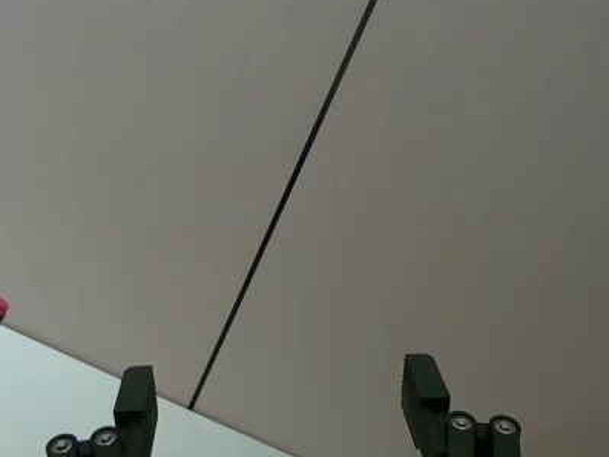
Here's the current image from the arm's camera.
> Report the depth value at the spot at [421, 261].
41.5 cm
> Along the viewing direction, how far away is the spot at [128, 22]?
37.4 cm
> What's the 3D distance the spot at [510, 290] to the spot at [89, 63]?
31.8 cm
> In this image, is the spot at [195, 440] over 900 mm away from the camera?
no
